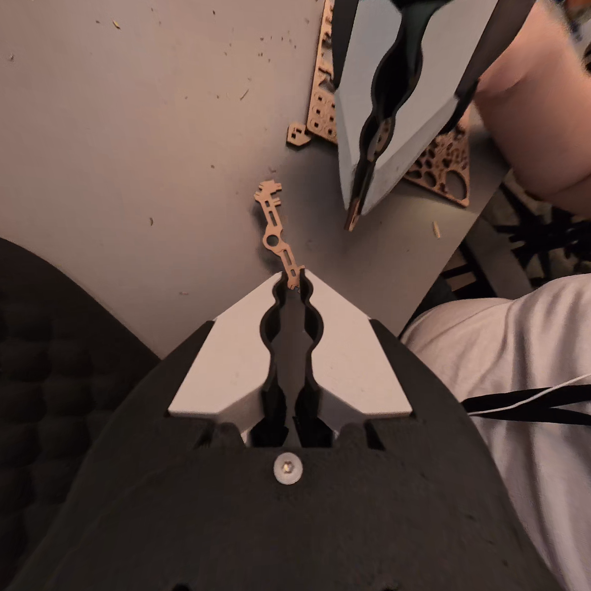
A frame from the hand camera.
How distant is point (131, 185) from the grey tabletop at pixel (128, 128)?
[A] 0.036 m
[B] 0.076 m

[A] 0.036 m

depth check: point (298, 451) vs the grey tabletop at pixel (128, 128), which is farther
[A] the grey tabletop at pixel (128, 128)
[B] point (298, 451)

[A] the grey tabletop at pixel (128, 128)

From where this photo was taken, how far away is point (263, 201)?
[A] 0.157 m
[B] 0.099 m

[A] 0.157 m

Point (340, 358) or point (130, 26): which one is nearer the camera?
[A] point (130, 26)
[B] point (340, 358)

[B] point (340, 358)

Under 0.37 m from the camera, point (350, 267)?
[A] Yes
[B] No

[A] Yes

